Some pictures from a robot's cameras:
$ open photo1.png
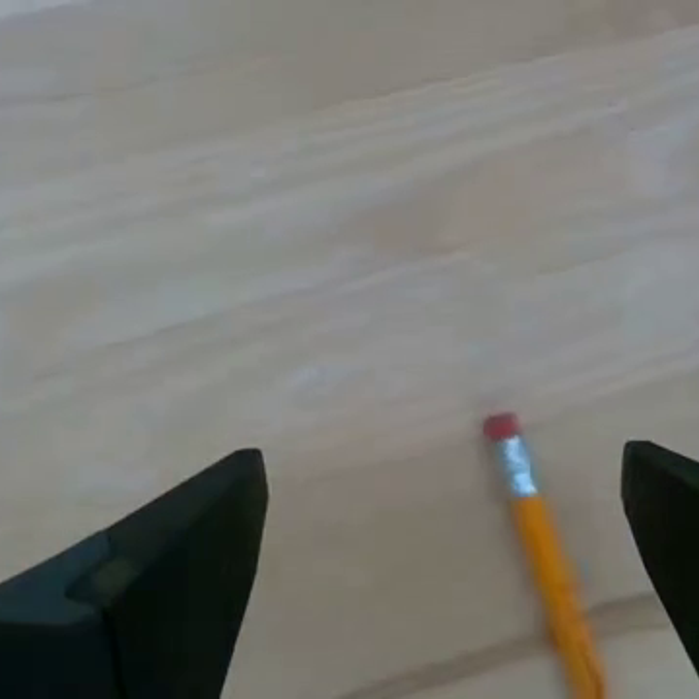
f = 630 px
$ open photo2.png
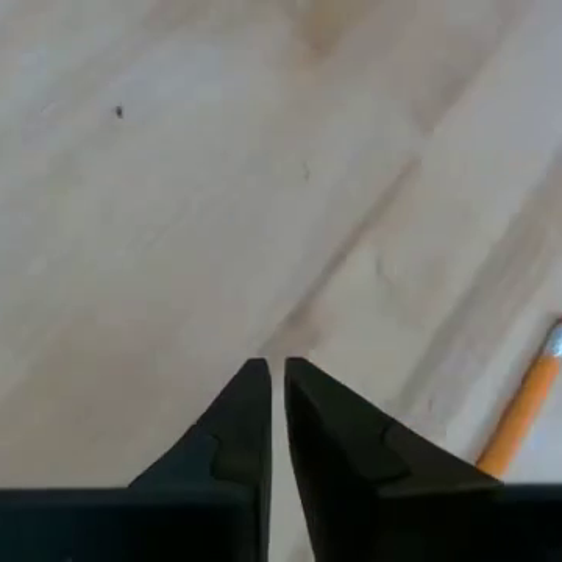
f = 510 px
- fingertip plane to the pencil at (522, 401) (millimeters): 61
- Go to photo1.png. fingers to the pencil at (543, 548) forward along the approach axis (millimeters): 28
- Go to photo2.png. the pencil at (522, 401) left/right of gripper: right
